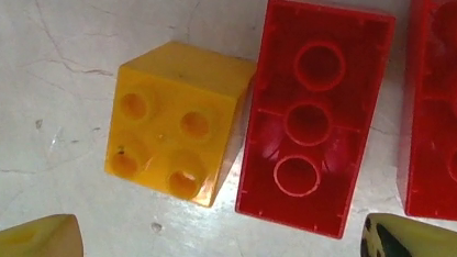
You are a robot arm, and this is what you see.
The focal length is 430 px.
Operator: Which way do you tap the red brick at column 312, row 116, left or right in this view, to open the gap between it and the yellow brick at column 178, row 122?
Robot: right
Operator: Supposing the image were spun a quarter turn twice, would the yellow brick at column 178, row 122 lie to the left or right of the red brick at column 312, row 116?
Robot: right
